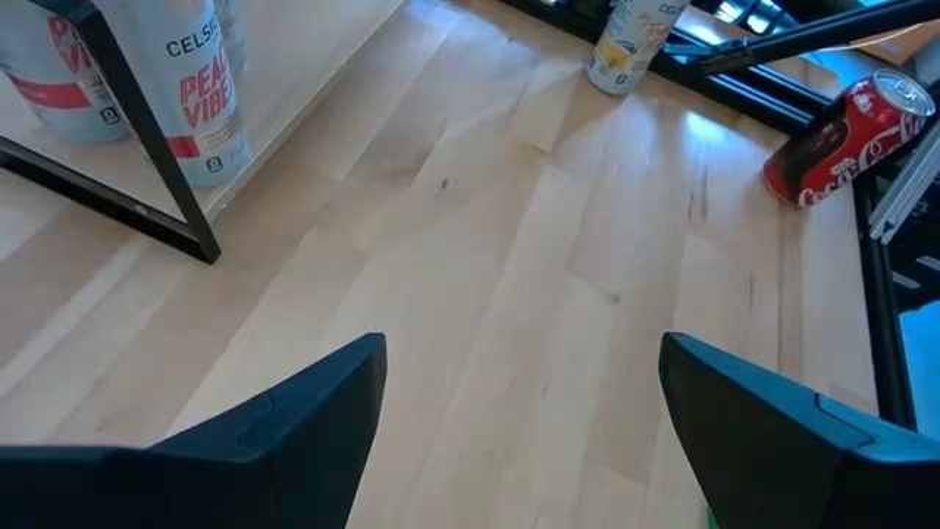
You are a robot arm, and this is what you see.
Question: gripper to the canned beverage at pixel (876,116): go left or go right?
Answer: That's right.

Question: gripper to the slim can at pixel (47,65): go left or go right?
Answer: That's left.

Question: In the tool frame, what's the up-or-down component of the offset to the slim can at pixel (47,65) from the tool axis in m? A rough figure will do.
Answer: 0.07 meters up.

Question: wrist cam: the canned beverage at pixel (876,116) above or below the jaws' center line, how far
[m] A rough figure will do.
Answer: A correction of 0.04 meters up.

